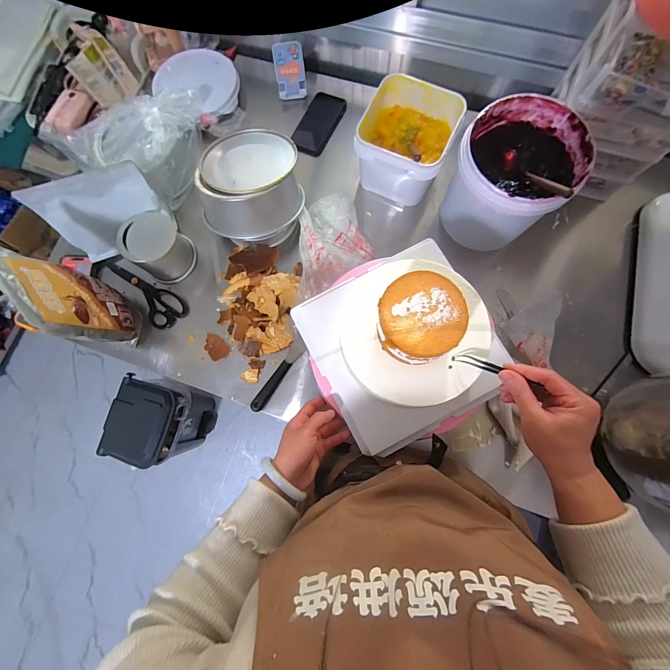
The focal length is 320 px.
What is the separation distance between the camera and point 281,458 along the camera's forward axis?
42.3 centimetres

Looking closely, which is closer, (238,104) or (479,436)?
(479,436)

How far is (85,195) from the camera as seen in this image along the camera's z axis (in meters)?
0.573

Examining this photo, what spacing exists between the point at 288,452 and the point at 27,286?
0.444 m

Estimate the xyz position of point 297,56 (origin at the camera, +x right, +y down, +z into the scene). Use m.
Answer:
(-0.083, -0.610, 0.703)

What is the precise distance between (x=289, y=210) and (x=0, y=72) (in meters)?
0.910

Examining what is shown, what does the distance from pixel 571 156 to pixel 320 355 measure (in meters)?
0.542

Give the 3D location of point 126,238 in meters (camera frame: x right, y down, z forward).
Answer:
(-0.387, -0.179, 0.596)

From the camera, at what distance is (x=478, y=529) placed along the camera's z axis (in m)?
0.305

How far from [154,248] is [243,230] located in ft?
0.555

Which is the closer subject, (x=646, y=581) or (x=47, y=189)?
(x=646, y=581)

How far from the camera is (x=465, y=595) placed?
0.237m

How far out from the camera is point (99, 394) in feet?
4.515

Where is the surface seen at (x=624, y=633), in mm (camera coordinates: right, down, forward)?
(267, 275, 295)

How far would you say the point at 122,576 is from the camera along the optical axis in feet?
4.065

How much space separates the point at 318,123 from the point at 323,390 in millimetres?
641

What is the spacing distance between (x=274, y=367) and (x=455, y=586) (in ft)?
1.531

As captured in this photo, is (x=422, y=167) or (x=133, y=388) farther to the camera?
(x=133, y=388)

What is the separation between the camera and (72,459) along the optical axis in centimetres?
131.6

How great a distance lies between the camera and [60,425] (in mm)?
1348

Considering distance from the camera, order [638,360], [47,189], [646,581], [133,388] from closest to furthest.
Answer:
[646,581] < [47,189] < [638,360] < [133,388]

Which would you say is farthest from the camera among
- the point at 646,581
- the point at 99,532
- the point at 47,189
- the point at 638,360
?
the point at 99,532

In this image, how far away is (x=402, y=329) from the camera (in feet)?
1.157
